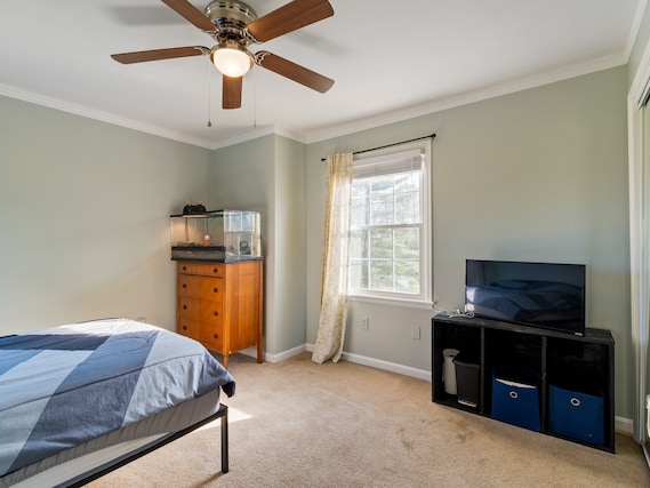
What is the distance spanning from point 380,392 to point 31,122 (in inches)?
146

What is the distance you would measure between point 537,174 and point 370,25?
1659 millimetres

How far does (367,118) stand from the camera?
11.2 feet

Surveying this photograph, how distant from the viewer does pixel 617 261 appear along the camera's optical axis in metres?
2.31

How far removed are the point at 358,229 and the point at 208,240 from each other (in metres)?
1.59

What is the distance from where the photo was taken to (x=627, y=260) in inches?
89.5

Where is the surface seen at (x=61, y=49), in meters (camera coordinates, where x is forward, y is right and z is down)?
(2.17, -1.71, -1.25)

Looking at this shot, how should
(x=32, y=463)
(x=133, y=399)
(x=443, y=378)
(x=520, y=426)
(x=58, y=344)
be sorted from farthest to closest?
(x=443, y=378), (x=520, y=426), (x=58, y=344), (x=133, y=399), (x=32, y=463)

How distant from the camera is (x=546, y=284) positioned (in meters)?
2.35

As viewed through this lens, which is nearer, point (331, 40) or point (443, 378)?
point (331, 40)

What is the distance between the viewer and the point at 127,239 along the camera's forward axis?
344 cm

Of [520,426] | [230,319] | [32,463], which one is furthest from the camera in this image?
[230,319]

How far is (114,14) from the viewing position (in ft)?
6.09

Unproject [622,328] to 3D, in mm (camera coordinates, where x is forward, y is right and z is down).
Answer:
(2299, 1979, 564)

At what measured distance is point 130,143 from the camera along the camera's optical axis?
347 centimetres

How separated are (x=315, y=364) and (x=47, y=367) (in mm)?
2436

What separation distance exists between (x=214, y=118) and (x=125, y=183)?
113cm

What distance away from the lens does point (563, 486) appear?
180cm

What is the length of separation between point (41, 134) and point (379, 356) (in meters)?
3.67

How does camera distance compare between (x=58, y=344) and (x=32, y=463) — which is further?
(x=58, y=344)

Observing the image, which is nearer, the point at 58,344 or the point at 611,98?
the point at 58,344

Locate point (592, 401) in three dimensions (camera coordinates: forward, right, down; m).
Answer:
(2.13, 1.65, 0.97)

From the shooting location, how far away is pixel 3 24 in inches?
75.9
